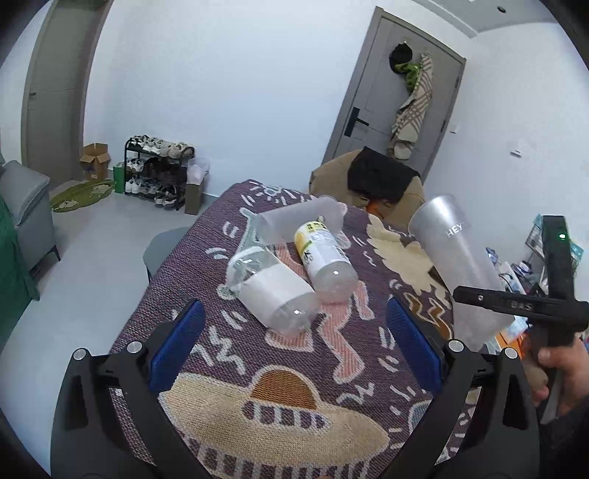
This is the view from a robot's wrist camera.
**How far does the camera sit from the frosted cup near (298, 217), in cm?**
39.4

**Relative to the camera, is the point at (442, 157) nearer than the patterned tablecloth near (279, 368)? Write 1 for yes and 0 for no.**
0

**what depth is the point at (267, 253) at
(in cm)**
27.2

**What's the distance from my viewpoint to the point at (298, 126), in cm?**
156.6

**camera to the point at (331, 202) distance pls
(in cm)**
43.6

